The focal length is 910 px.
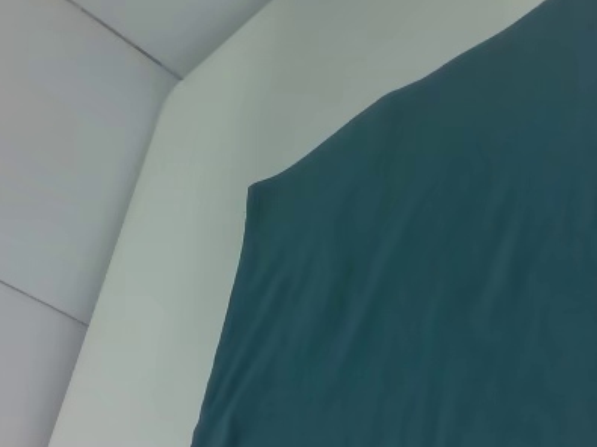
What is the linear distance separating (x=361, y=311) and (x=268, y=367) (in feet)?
0.324

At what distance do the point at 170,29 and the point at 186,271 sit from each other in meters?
0.418

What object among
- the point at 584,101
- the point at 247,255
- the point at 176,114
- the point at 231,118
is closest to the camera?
the point at 584,101

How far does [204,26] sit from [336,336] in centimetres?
64.7

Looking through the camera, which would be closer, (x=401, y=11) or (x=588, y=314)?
(x=588, y=314)

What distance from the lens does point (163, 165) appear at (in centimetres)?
110.2

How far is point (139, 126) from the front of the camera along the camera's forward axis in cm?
118.6

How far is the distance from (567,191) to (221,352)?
13.10 inches

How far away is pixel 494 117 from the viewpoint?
60.2cm

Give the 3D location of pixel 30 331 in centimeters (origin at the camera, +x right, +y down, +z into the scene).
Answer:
(-29.3, 11.9, 99.7)

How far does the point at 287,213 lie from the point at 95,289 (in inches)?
15.08

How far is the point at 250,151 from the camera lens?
0.912 meters

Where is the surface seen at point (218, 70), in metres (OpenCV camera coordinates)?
(-0.098, -0.187, 1.123)

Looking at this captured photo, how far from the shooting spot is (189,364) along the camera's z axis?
2.552 ft

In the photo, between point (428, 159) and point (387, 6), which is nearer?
point (428, 159)

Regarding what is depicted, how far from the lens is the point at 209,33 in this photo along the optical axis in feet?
3.839

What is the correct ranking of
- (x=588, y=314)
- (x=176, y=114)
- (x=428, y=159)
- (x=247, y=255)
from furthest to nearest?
(x=176, y=114), (x=247, y=255), (x=428, y=159), (x=588, y=314)

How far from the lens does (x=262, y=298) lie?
2.398 feet

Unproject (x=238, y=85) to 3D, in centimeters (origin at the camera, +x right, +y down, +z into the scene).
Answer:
(-6.8, -15.7, 104.0)

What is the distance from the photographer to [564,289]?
47.3 centimetres

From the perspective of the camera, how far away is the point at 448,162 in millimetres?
618

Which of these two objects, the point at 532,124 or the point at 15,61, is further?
the point at 15,61
